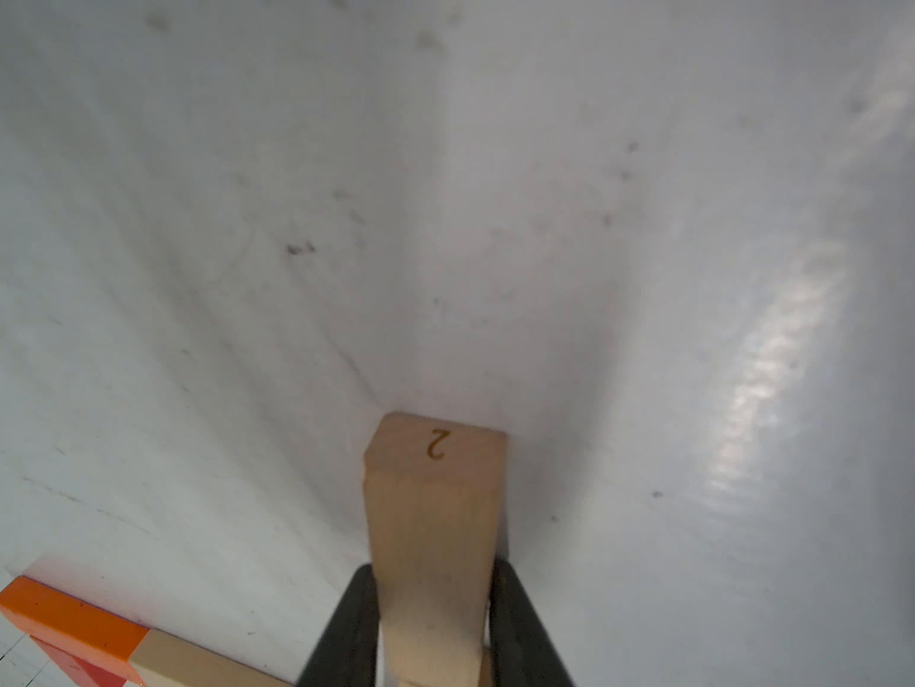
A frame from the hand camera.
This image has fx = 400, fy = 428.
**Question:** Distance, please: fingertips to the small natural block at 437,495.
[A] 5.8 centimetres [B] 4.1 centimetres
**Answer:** [B]

